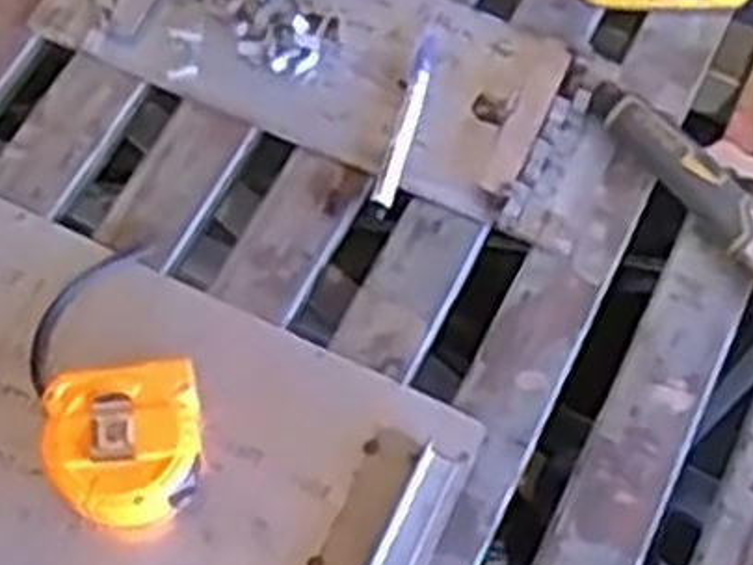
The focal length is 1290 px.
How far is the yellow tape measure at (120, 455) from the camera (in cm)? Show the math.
Endpoints: (121, 364), (121, 532)
Real span ≈ 8.8 cm
Span in pixels = 532 - 364 = 168 px
Depth = focal length * real span / span in pixels = 1290 * 8.8 / 168 = 67.6 cm
